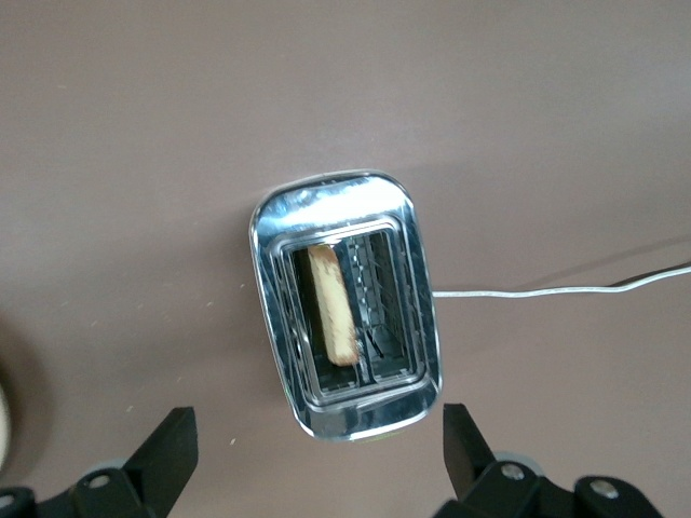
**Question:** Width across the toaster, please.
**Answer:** Approx. 15.3 cm.

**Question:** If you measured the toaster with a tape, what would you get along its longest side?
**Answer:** Approx. 25.0 cm.

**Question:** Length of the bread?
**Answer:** Approx. 11.3 cm.

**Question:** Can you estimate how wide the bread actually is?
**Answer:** Approx. 2.6 cm.

